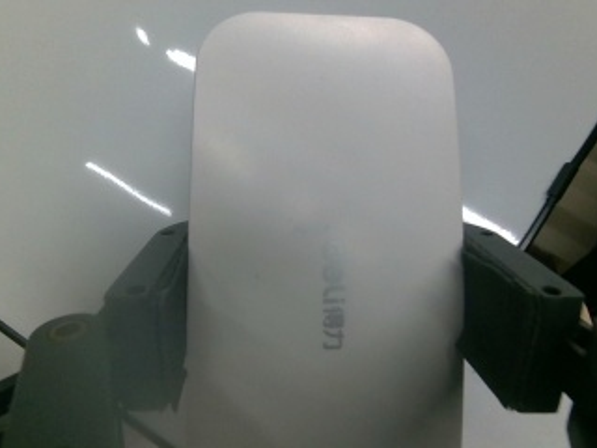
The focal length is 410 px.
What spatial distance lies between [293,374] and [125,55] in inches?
4.92

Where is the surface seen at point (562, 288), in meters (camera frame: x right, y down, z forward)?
(0.044, 0.011, 0.069)

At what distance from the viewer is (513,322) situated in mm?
71

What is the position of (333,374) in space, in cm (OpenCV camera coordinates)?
(0.7, 3.0, 8.1)

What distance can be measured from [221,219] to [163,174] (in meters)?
0.065

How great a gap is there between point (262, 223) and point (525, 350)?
2.06 inches

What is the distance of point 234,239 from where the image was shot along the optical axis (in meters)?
0.083

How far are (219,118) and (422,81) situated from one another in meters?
0.046

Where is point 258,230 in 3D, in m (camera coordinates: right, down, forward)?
(-0.008, 0.001, 0.083)

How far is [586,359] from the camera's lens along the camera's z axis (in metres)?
0.063

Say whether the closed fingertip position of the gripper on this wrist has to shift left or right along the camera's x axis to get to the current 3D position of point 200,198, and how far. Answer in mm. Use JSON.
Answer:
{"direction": "left", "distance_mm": 25}

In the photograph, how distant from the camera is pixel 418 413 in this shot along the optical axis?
0.273ft

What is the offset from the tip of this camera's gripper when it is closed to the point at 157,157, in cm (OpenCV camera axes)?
(-5.4, -2.9, 2.6)

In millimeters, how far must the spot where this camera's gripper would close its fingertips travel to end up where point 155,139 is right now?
71

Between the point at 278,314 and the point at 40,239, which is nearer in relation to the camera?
the point at 278,314

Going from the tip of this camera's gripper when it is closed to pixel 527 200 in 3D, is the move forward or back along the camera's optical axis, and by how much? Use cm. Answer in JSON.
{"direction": "forward", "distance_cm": 2.2}

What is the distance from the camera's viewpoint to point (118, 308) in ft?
0.208

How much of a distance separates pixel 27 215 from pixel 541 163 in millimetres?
175

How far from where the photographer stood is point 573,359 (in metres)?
0.066

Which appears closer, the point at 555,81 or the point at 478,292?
the point at 478,292

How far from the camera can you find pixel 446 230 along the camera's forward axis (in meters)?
0.087

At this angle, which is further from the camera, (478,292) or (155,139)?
(155,139)

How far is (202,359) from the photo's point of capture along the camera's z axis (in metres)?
0.080

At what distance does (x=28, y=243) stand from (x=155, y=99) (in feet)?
0.218

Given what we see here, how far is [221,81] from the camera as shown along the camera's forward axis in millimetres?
88
